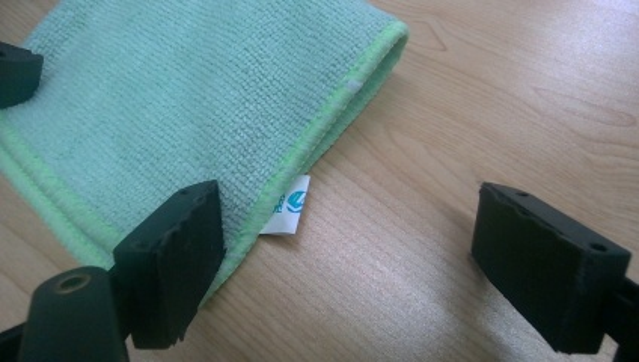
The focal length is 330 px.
Query: Find the small white care label and give the pixel.
Result: (290, 208)
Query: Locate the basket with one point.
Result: Basket not found
Query: What is the distance between the camera and point (296, 55)? (Unit: cm)
Result: About 10.8cm
Query: How far is point (544, 91) from me, looking through this camera? (Unit: cm)
Result: About 12.9cm
